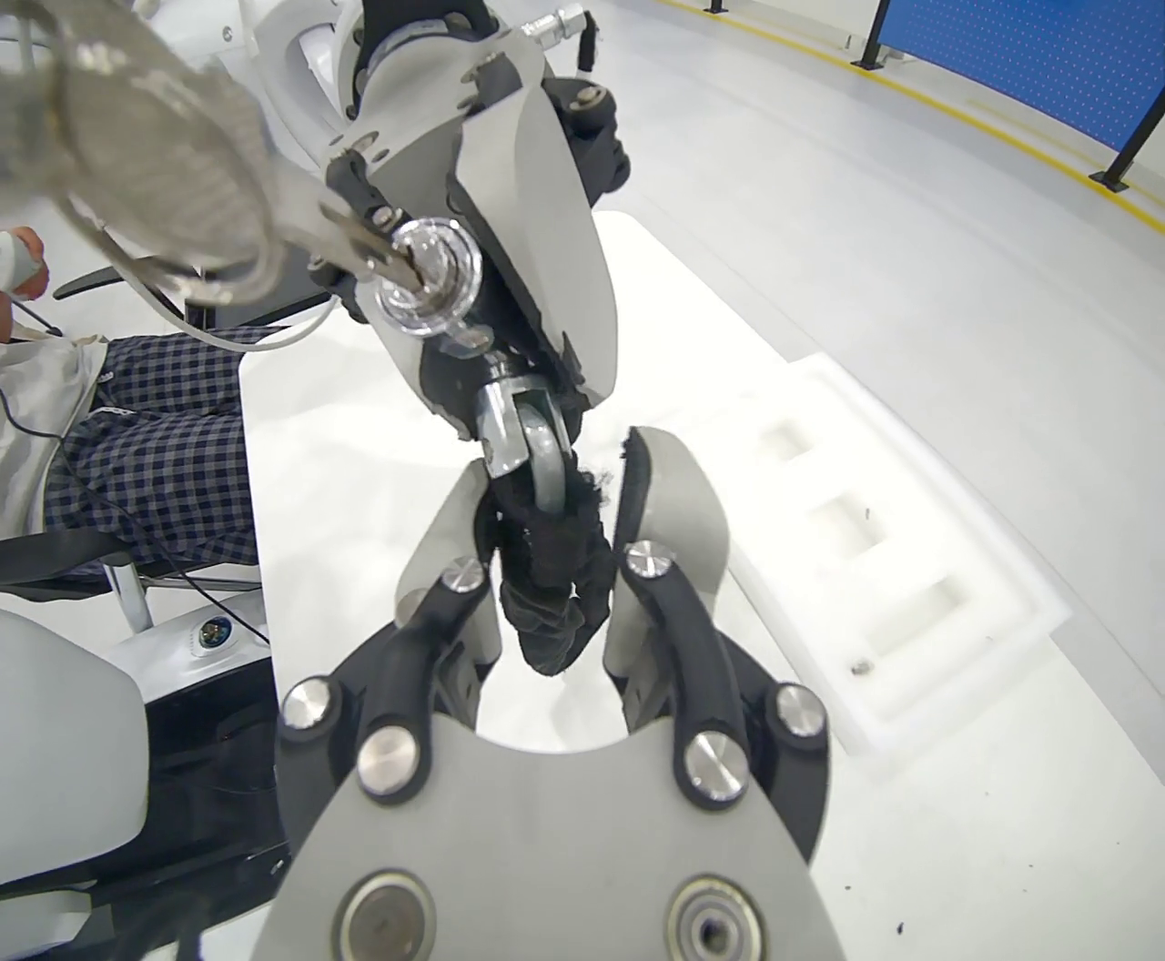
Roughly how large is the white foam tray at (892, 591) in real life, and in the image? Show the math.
Physical size ≈ 32.3 cm
Edges: (765, 384), (976, 709)
Size in pixels = √((976 - 765)² + (709 - 384)²) = 387 px
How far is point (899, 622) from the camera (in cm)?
32.1
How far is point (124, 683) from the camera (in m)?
0.351
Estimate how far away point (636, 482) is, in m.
0.103
